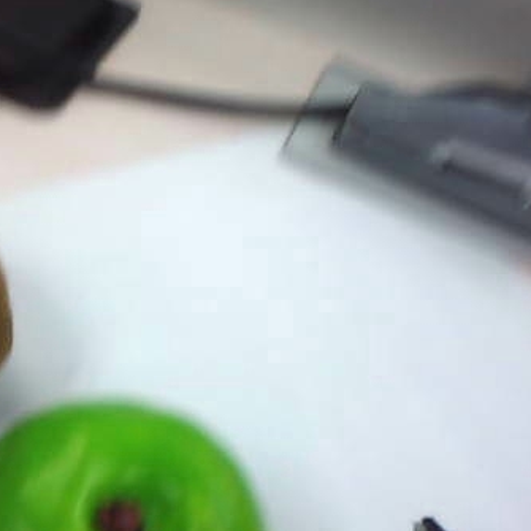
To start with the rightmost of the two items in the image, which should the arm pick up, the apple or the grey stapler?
the grey stapler
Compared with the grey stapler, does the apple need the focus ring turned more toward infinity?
no
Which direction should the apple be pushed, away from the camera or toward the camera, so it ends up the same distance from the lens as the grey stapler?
away from the camera
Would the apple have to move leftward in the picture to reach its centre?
no
